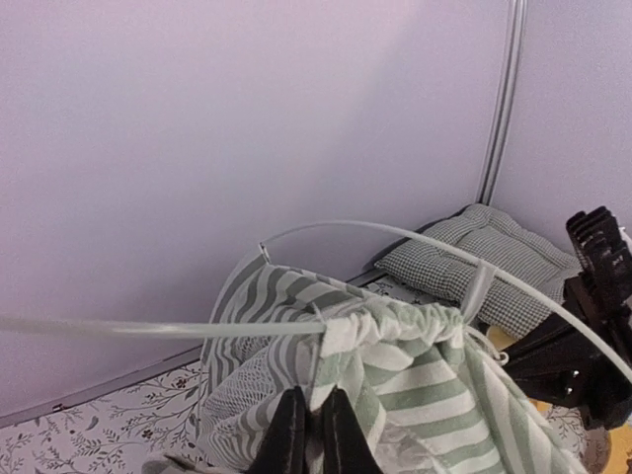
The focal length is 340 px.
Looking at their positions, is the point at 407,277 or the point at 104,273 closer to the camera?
the point at 104,273

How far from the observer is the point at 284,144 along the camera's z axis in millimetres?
412

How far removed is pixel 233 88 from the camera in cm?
34.0

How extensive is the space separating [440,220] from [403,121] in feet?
0.97

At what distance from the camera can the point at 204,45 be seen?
29.9cm

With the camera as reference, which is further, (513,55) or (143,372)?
(513,55)

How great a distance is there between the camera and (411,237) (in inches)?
24.06

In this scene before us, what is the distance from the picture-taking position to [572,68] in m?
0.48

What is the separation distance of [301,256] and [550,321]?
0.39 metres

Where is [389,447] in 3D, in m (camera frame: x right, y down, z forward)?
(0.028, 0.080, 0.105)

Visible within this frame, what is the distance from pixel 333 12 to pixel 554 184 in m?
0.59

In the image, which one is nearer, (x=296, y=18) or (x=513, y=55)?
(x=296, y=18)

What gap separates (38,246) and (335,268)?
0.46 meters

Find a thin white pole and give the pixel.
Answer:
(159, 327)

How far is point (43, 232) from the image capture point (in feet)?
0.94

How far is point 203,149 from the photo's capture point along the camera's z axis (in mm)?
357

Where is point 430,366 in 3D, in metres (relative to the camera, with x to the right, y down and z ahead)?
(0.042, 0.048, 0.110)

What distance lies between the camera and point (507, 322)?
1.409 feet
